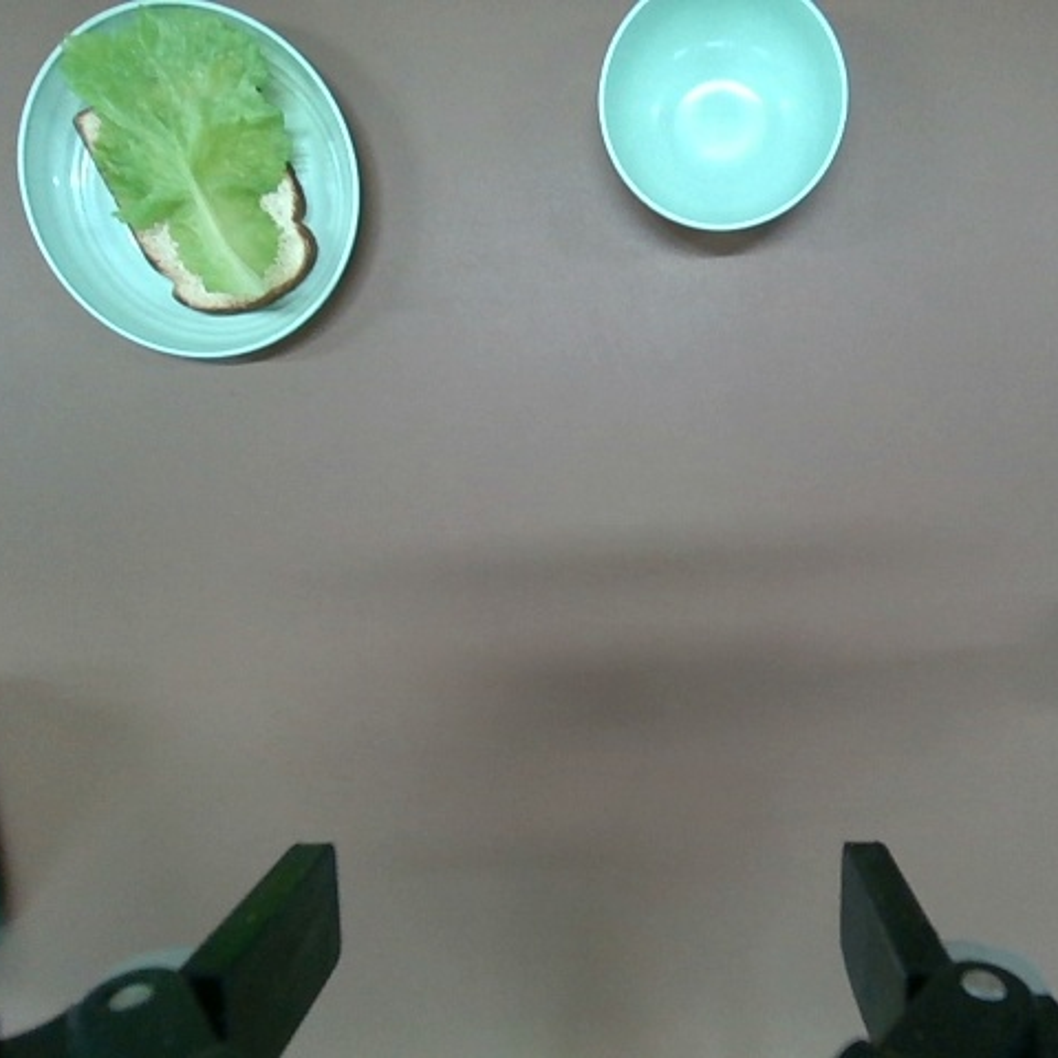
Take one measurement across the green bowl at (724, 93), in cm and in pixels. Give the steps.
Real size ≈ 13.4 cm
Edges: (600, 115), (845, 115)
Apparent size = 845 − 600 = 245 px
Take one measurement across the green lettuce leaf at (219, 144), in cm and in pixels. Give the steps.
Real size ≈ 11.0 cm
Edges: (108, 184), (282, 122)
Apparent size = √((282 − 108)² + (184 − 122)²) = 185 px
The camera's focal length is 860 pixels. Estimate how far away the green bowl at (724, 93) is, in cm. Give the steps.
Distance from the camera = focal length × real size ÷ apparent size = 860 × 13.4 ÷ 245 = 47.0 cm
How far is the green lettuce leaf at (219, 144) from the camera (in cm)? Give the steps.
Distance from the camera = focal length × real size ÷ apparent size = 860 × 11.0 ÷ 185 = 51.1 cm
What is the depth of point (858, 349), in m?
0.53
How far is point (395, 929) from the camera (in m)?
0.62
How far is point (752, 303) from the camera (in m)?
0.53
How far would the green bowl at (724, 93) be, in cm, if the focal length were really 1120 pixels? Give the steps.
Distance from the camera = focal length × real size ÷ apparent size = 1120 × 13.4 ÷ 245 = 61.3 cm
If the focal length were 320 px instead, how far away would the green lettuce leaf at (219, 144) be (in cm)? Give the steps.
Distance from the camera = focal length × real size ÷ apparent size = 320 × 11.0 ÷ 185 = 19.0 cm
